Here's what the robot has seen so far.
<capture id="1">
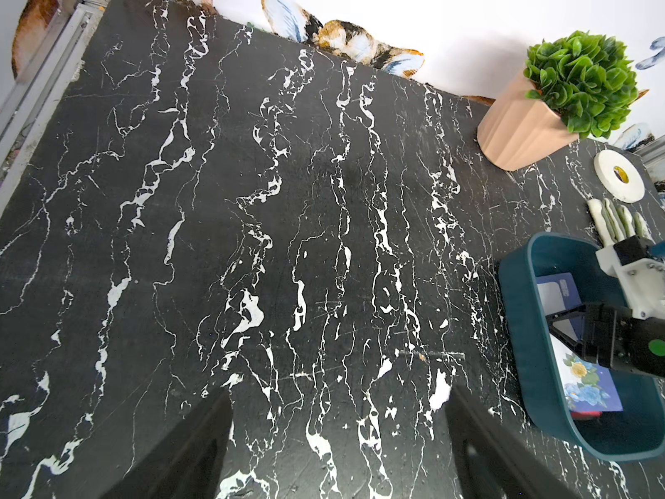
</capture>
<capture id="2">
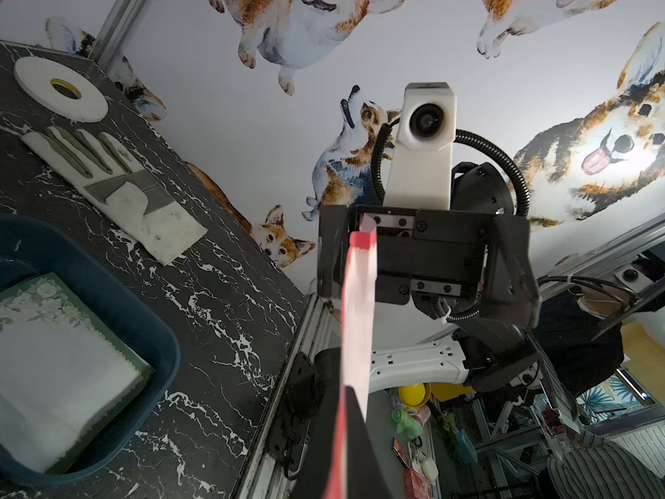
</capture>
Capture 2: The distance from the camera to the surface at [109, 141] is five hundred twelve millimetres.
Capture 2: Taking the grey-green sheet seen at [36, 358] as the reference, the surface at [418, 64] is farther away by two hundred fifty-three millimetres.
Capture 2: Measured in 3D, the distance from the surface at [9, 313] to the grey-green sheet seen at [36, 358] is fifty-four millimetres.
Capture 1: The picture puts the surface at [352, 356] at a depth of three hundred six millimetres.
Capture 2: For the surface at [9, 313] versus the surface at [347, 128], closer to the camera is the surface at [9, 313].
